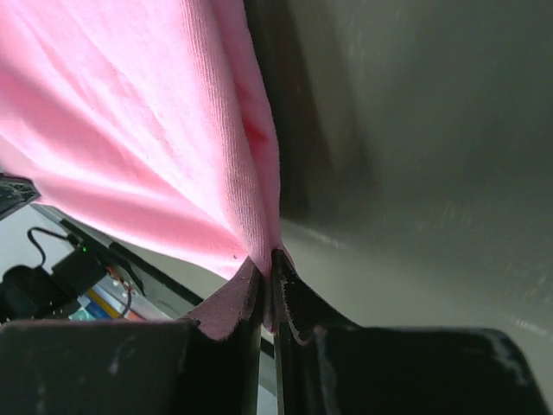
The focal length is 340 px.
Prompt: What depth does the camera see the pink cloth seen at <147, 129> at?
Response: Depth: 0.14 m.

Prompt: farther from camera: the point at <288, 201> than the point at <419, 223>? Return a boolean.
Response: True

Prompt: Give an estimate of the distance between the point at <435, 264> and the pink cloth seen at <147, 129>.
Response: roughly 0.13 m

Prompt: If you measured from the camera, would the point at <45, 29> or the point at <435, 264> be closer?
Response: the point at <435, 264>

